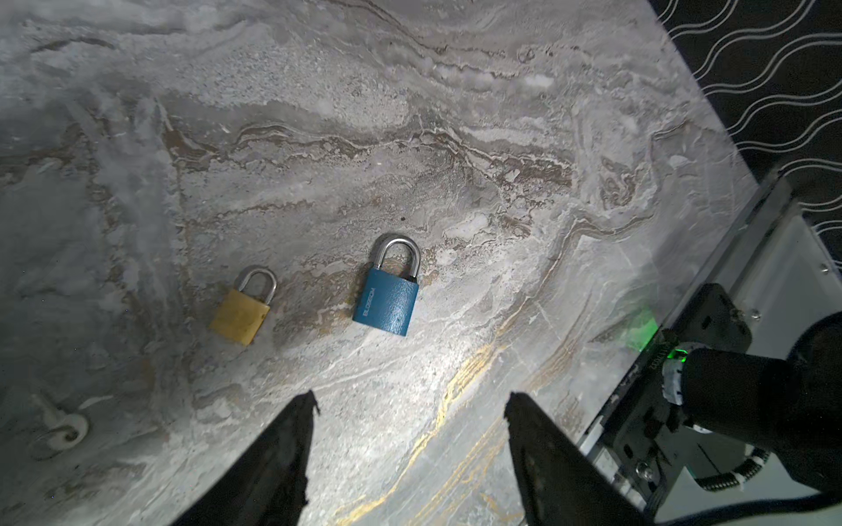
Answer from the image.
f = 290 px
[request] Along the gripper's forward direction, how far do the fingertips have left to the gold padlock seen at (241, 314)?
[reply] 77 mm ahead.
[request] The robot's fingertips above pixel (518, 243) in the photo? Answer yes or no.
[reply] No.
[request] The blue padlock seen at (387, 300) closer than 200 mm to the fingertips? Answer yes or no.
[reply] Yes.
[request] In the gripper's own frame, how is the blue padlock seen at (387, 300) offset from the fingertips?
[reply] Move 15 mm left, 29 mm down and 97 mm forward.
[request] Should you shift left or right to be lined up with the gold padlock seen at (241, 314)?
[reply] For the gold padlock seen at (241, 314), it's left.
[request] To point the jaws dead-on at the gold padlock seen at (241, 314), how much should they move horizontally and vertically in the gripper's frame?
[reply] The sideways and vertical offset from the gripper's axis to the gold padlock seen at (241, 314) is 99 mm left and 23 mm down.
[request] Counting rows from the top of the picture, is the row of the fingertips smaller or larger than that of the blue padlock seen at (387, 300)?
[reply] The row number is larger for the fingertips.
